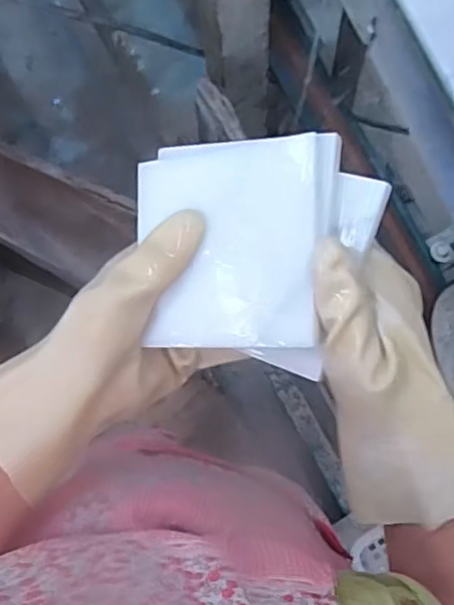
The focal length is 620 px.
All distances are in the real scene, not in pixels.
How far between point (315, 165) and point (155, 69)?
1.124 meters

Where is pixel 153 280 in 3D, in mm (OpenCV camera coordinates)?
(-38, -11, 320)

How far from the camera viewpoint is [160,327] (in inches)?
13.18

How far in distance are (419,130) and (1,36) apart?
1.038m

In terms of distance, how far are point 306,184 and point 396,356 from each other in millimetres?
93

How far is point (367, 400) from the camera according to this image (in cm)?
30.6

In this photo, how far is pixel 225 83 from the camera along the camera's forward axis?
2.716 ft

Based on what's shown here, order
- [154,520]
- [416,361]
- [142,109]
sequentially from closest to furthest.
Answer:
[416,361] → [154,520] → [142,109]

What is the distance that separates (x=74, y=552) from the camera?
0.747 ft

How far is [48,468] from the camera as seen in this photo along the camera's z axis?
1.038 feet

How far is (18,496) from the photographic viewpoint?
0.311 m

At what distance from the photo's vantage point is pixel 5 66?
131.7 cm

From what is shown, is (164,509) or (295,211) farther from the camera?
(164,509)

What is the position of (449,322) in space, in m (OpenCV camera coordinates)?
(0.276, 0.027, 0.793)

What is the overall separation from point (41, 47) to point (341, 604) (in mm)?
1329

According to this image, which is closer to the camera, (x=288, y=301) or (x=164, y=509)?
(x=288, y=301)

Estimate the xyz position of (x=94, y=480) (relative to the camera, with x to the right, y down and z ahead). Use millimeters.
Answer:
(-81, 109, 365)

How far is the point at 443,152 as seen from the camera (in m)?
0.591

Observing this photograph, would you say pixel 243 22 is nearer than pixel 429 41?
No

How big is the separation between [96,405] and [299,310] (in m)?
0.118

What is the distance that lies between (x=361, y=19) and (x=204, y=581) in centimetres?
55.8

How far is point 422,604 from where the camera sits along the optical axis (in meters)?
0.244

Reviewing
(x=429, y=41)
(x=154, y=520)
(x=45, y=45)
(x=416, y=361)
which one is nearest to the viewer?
(x=416, y=361)
